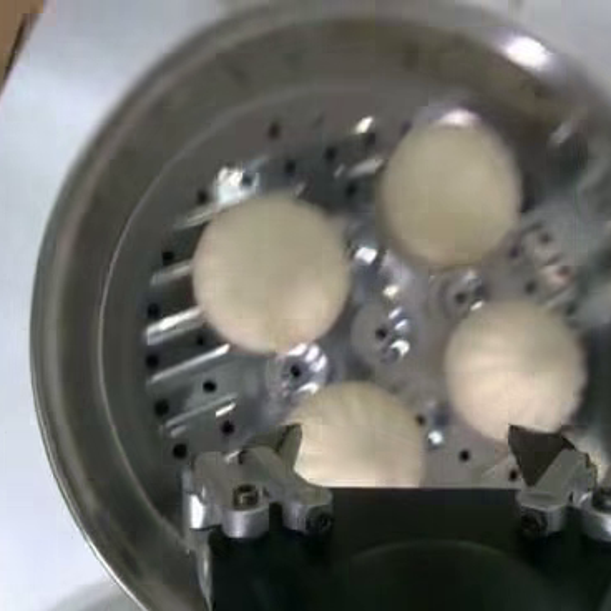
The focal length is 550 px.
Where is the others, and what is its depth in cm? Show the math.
Pixel: (269, 271)
Opposite edges: (198, 303), (344, 245)
Apparent size = sqrt((344 - 198)^2 + (303 - 245)^2) = 157 px
Physical size ≈ 7.4 cm
Depth = focal length * physical size / apparent size = 550 * 7.4 / 157 = 25.9 cm
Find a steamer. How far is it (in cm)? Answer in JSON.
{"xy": [77, 334], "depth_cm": 22.8}
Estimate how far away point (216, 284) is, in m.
0.25
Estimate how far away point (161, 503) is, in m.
0.25
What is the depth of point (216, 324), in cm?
25.4
